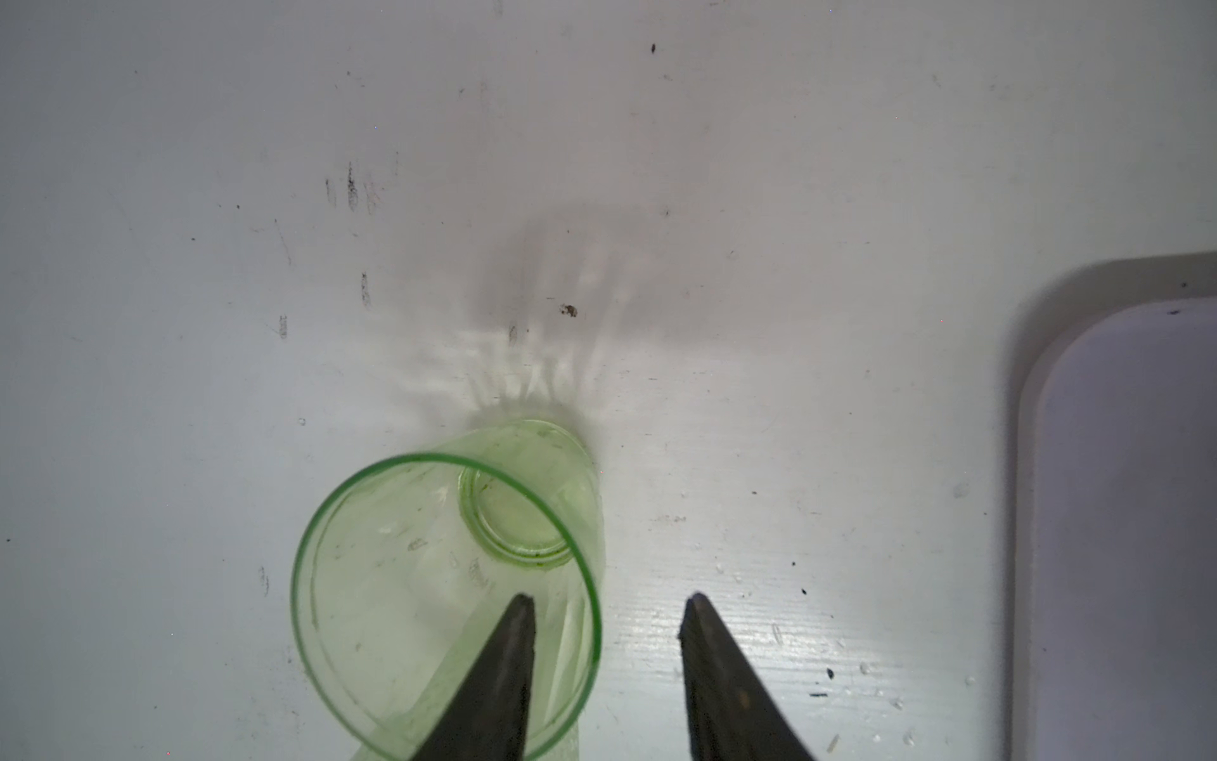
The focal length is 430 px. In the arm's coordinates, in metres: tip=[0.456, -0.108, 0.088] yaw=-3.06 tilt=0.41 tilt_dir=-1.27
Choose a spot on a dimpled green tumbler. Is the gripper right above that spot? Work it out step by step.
Dimpled green tumbler: pixel (454, 527)
Where the gripper would land: (619, 494)
Gap right in the picture ≈ -0.069 m
Gap up in the picture ≈ -0.016 m
Picture right, in the arm's axes = (cos(yaw), sin(yaw)) = (cos(-3.06), sin(-3.06)) = (-0.997, -0.082)
Picture up, in the arm's axes = (-sin(yaw), cos(yaw)) = (0.082, -0.997)
Move = gap right × picture right + gap up × picture up = -0.069 × (-0.997, -0.082) + (-0.016) × (0.082, -0.997) = (0.067, 0.022) m
New position = tip + move = (0.456, -0.108) + (0.067, 0.022) = (0.523, -0.086) m
Distance to move = √(0.067² + 0.022²) = 0.071 m
Lined up (within 0.02 m)? 0.071 ≥ 0.02, so no
